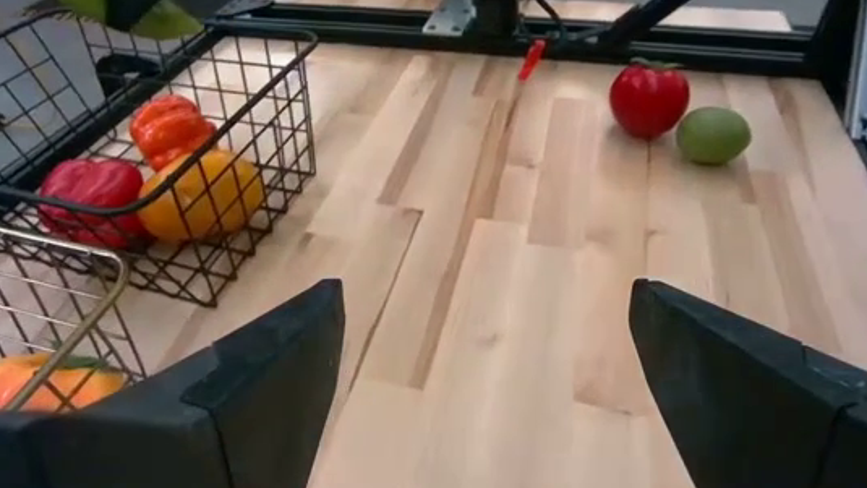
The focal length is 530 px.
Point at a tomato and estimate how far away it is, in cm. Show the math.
Position in the image: (652, 88)
Edge pixels: (610, 95), (686, 107)
Span in the image = sqrt((686 - 610)^2 + (107 - 95)^2) = 77 px
Physical span: about 6.6 cm
Depth = focal length * physical span / span in the image = 530 * 6.6 / 77 = 45.4 cm
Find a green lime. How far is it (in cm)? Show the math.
Position in the image: (713, 133)
Edge pixels: (713, 107), (713, 164)
Span in the image = 164 - 107 = 57 px
Physical span: about 4.8 cm
Depth = focal length * physical span / span in the image = 530 * 4.8 / 57 = 44.6 cm
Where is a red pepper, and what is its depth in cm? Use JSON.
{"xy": [101, 185], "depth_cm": 38.0}
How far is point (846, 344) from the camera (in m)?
0.33
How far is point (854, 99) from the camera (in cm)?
48.6
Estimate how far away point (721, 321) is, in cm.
8.3
